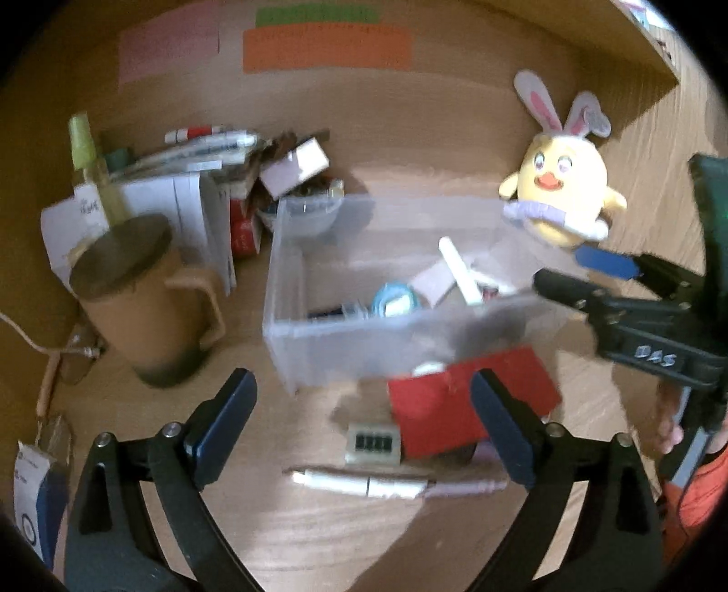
Query: Which would the camera see as farther away: point (527, 265) or point (324, 526)?
Result: point (527, 265)
Query: Is the gap between the camera and point (542, 110) smaller than 500 mm? Yes or no?
Result: yes
Query: Depth to point (486, 386), please. Use mm.
Result: 95 mm
Query: Is point (362, 472) nearer than 290 mm to the camera or not? Yes or no?
Result: yes
Query: Report the depth value at point (214, 272). Use mm.
Result: 158 mm
Query: please estimate depth for point (513, 176)
Use mm.
Result: 395 mm
